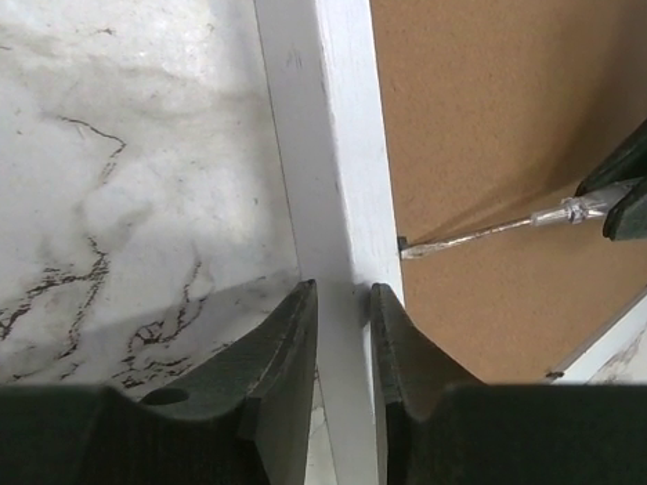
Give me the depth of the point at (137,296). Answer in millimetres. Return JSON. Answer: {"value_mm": 137}
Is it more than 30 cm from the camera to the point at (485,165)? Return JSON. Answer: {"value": false}
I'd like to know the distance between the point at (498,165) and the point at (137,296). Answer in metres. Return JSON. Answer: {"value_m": 0.128}
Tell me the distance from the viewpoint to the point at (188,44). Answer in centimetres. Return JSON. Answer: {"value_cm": 13.4}
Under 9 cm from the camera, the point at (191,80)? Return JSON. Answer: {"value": false}
